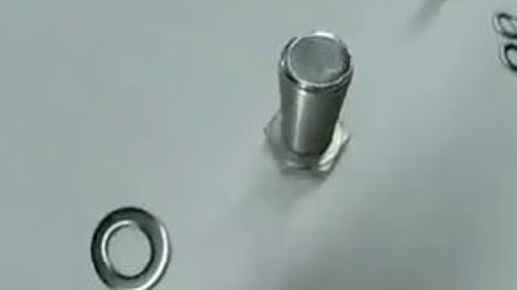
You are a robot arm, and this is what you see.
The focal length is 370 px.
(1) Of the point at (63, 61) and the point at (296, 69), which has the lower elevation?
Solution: the point at (63, 61)
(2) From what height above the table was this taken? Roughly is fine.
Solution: around 15 centimeters
